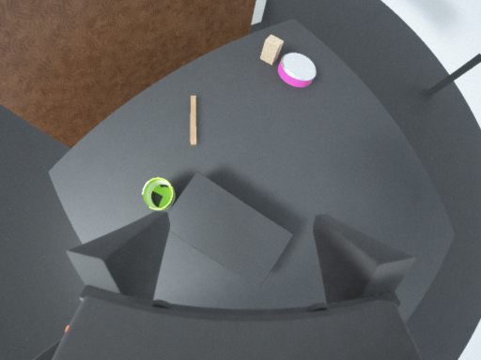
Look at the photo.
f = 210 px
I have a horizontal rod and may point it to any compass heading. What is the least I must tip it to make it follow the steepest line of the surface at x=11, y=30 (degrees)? 90
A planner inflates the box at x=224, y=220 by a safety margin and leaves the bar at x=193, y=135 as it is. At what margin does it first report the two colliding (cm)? 6
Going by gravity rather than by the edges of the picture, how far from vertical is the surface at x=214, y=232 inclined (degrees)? 90
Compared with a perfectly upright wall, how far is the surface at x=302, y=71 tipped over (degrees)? 90
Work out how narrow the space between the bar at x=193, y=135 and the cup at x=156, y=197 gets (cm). 9
